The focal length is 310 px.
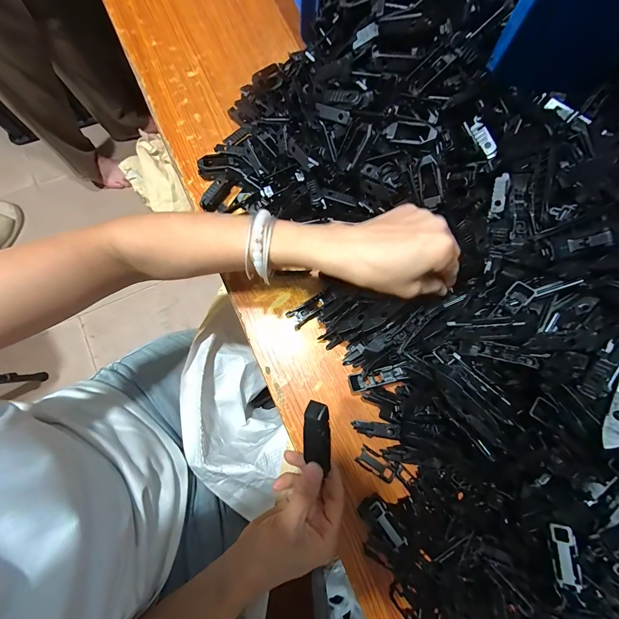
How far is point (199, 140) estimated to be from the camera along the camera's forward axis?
410mm

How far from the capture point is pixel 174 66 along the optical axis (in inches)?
17.00

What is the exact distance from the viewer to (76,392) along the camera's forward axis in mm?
380

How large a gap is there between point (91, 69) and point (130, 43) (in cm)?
55.8

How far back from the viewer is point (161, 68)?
16.99 inches

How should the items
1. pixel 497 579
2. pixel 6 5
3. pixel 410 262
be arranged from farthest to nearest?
1. pixel 6 5
2. pixel 497 579
3. pixel 410 262

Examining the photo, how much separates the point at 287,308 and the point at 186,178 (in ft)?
0.704

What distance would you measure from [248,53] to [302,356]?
0.438 m

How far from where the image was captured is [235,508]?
15.02 inches

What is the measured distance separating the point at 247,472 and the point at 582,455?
325 mm

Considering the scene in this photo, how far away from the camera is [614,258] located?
253 millimetres

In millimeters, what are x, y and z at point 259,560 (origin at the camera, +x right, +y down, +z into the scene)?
(-39, 198, 246)

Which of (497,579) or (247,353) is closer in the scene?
(497,579)

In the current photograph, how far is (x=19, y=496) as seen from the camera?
7.45 inches

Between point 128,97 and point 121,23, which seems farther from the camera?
point 128,97

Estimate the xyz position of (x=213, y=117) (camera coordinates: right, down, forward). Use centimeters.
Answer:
(-13.0, -25.9, 41.9)

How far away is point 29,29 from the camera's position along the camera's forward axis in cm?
60.9

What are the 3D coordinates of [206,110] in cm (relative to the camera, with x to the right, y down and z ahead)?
(-14.0, -26.9, 42.2)

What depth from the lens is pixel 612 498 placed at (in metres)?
0.251

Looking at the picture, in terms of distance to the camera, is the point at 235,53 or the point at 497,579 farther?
the point at 235,53

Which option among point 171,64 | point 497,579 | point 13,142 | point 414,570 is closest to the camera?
point 497,579

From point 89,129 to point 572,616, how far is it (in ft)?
5.131

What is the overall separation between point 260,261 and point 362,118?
0.186 metres
